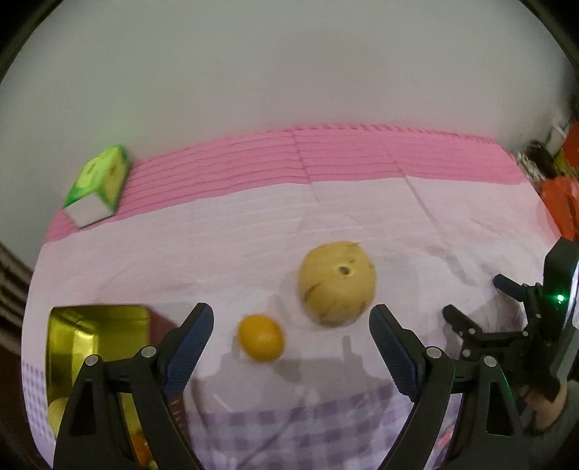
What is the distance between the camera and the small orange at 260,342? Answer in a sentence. Relative to the camera, the small orange at 260,342 sits at a depth of 5.9 in.
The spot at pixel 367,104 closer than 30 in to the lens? yes
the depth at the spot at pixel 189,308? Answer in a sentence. The camera sees the spot at pixel 189,308 at a depth of 7.6 in.
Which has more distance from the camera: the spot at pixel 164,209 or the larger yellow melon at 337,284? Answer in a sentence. Between the spot at pixel 164,209 and the larger yellow melon at 337,284, the one that lies farther from the camera is the spot at pixel 164,209.
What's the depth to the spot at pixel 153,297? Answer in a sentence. The spot at pixel 153,297 is at a depth of 7.8 in.
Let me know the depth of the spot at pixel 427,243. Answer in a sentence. The camera sees the spot at pixel 427,243 at a depth of 8.8 in.
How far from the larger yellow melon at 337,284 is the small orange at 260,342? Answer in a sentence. Taking depth into account, the small orange at 260,342 and the larger yellow melon at 337,284 are 2.7 in apart.
